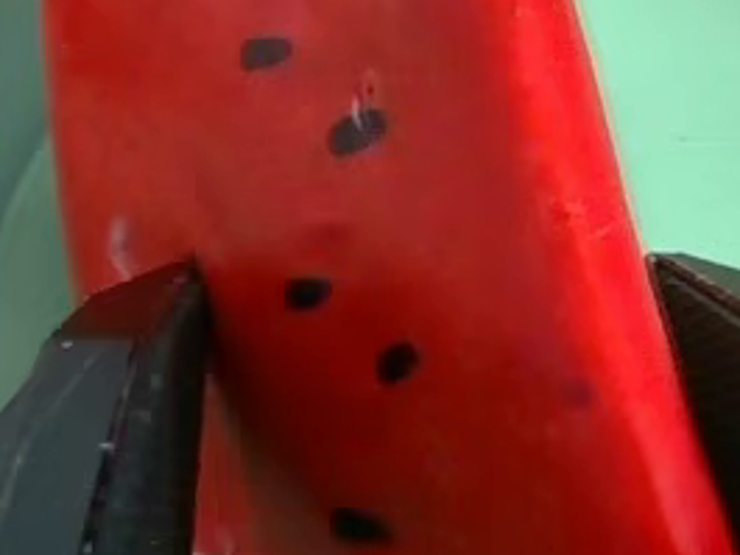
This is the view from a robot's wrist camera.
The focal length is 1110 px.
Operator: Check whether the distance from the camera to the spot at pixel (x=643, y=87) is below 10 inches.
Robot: yes
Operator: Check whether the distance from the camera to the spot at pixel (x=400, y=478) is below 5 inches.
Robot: yes
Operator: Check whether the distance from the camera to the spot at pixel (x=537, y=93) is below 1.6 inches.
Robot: no
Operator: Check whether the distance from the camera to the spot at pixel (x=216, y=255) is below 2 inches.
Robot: no
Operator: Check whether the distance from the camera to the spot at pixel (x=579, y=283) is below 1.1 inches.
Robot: no
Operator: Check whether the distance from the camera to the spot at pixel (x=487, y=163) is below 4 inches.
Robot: yes
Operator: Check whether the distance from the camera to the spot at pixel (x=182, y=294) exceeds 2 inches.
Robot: yes
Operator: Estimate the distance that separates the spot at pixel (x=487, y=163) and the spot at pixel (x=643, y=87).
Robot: That's roughly 3.6 inches.
